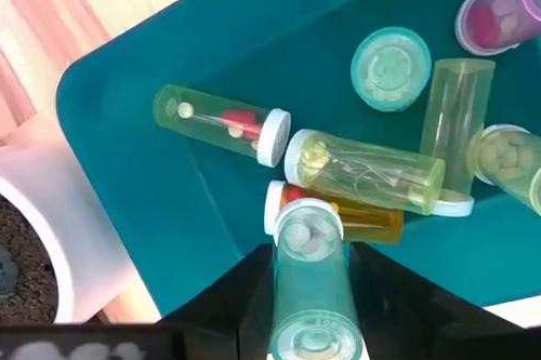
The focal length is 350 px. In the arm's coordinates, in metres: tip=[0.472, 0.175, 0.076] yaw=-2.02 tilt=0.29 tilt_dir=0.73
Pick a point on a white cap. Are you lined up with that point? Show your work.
White cap: at (274, 137)
Spot straight below the gripper: (316, 259)
Offset right in the picture ≈ -0.028 m
Offset up in the picture ≈ 0.034 m
Picture right, in the arm's axes = (cos(yaw), sin(yaw)) = (cos(-2.02), sin(-2.02)) = (-0.434, -0.901)
Picture up, in the arm's axes = (-sin(yaw), cos(yaw)) = (0.901, -0.434)
Move = offset right * picture right + offset up * picture up = -0.028 * (-0.434, -0.901) + 0.034 * (0.901, -0.434) = (0.043, 0.010) m
Goal = tip + move = (0.472, 0.175) + (0.043, 0.010) = (0.515, 0.185) m
Length of the move = sqrt(0.043^2 + 0.010^2) = 0.044 m
Lined up (within 0.02 m)? 0.044 >= 0.02, so no
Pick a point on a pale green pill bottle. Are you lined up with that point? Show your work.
Pale green pill bottle: at (308, 285)
Spot straight below the gripper: (316, 259)
Offset right in the picture ≈ 0.002 m
Offset up in the picture ≈ 0.002 m
Picture right, in the arm's axes = (cos(yaw), sin(yaw)) = (cos(-2.02), sin(-2.02)) = (-0.434, -0.901)
Picture up, in the arm's axes = (-sin(yaw), cos(yaw)) = (0.901, -0.434)
Move = offset right * picture right + offset up * picture up = 0.002 * (-0.434, -0.901) + 0.002 * (0.901, -0.434) = (0.001, -0.003) m
Goal = tip + move = (0.472, 0.175) + (0.001, -0.003) = (0.473, 0.172) m
Length of the move = sqrt(0.001^2 + (-0.003)^2) = 0.003 m
Lined up (within 0.02 m)? 0.003 < 0.02, so yes
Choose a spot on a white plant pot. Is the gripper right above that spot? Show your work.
White plant pot: at (0, 231)
Spot straight below the gripper: (316, 259)
Offset right in the picture ≈ -0.135 m
Offset up in the picture ≈ -0.003 m
Picture right, in the arm's axes = (cos(yaw), sin(yaw)) = (cos(-2.02), sin(-2.02)) = (-0.434, -0.901)
Picture up, in the arm's axes = (-sin(yaw), cos(yaw)) = (0.901, -0.434)
Move = offset right * picture right + offset up * picture up = -0.135 * (-0.434, -0.901) + (-0.003) * (0.901, -0.434) = (0.056, 0.123) m
Goal = tip + move = (0.472, 0.175) + (0.056, 0.123) = (0.528, 0.298) m
Length of the move = sqrt(0.056^2 + 0.123^2) = 0.135 m
Lined up (within 0.02 m)? 0.135 >= 0.02, so no
